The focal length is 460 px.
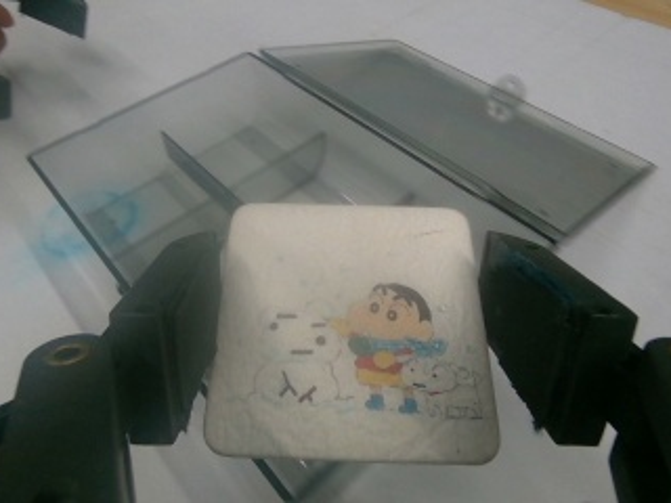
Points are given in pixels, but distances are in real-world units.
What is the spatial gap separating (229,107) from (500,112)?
167 millimetres

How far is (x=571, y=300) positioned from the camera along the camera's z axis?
72 millimetres

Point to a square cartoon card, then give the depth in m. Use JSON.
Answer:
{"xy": [353, 336], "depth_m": 0.089}

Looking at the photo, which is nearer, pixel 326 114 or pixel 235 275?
pixel 235 275

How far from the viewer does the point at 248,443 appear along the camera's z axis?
0.262ft

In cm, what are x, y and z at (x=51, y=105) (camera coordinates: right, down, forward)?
(-18.4, -9.5, 28.5)

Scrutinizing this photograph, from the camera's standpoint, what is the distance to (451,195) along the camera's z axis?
23.8 centimetres

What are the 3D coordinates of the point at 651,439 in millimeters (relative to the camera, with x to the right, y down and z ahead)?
(42, 25, 63)

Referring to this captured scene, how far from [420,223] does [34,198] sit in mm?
226

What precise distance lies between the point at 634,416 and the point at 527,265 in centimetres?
2.8

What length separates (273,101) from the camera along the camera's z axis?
28.7 cm

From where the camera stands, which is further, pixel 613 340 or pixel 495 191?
pixel 495 191

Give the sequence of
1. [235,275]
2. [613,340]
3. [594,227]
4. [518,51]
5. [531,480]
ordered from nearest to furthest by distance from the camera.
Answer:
[613,340] → [235,275] → [531,480] → [594,227] → [518,51]

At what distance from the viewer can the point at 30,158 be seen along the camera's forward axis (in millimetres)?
254

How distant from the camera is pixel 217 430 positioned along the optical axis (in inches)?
3.17

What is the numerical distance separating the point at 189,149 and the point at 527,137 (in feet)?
0.640

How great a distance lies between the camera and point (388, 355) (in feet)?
0.287

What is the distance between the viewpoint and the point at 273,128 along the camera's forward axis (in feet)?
0.888
